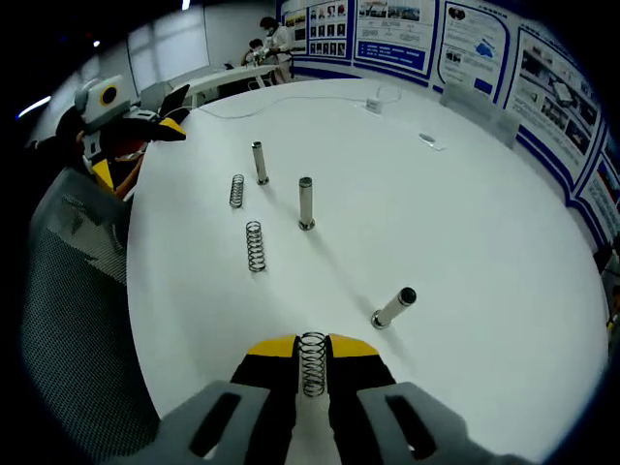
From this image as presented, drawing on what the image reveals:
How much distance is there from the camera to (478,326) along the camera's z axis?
14.2cm

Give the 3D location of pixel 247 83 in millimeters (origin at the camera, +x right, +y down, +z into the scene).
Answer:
(-813, -1887, 1861)

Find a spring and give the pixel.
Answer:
[312,363]

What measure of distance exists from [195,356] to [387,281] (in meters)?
0.185

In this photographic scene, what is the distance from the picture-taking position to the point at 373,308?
0.162m

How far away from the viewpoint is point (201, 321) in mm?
150

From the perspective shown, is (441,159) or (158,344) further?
(441,159)

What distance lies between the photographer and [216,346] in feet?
0.453

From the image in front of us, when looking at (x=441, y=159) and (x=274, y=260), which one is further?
(x=441, y=159)

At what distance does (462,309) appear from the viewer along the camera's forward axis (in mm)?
155

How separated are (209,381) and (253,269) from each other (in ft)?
0.360

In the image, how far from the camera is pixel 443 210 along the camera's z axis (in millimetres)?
235

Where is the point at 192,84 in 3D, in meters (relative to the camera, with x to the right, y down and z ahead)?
(-1.278, -1.613, 1.386)

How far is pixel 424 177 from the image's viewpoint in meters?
0.278

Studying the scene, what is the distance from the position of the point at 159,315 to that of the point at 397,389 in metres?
0.206

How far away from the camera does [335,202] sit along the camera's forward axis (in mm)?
236

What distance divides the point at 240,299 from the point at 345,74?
335.9 cm

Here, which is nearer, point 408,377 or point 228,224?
point 408,377
